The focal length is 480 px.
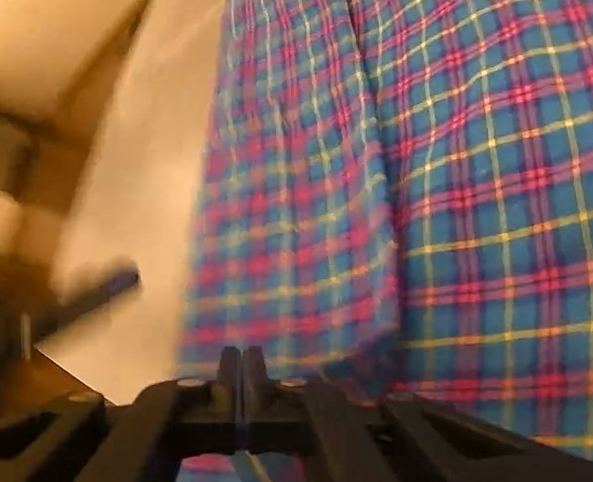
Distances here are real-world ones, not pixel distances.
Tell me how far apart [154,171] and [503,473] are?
0.295 metres

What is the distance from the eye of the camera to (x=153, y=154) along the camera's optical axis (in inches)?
12.91

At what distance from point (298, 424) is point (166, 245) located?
20.1 centimetres

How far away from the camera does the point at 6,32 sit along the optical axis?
303.2 centimetres

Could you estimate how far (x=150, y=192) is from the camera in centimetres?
31.0

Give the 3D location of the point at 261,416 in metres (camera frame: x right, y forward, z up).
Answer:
(-0.006, 0.085, -0.032)

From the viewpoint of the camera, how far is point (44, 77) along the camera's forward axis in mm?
3670

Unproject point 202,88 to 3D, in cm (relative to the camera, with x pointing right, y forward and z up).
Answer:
(-5.9, 30.0, 9.9)

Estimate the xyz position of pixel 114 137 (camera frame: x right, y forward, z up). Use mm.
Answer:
(-170, 427, 98)

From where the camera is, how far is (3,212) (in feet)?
12.026

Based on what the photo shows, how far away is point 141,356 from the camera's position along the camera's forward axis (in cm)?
25.1

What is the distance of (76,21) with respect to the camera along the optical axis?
2921 mm

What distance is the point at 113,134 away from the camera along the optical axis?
0.438m

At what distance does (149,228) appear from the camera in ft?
0.959
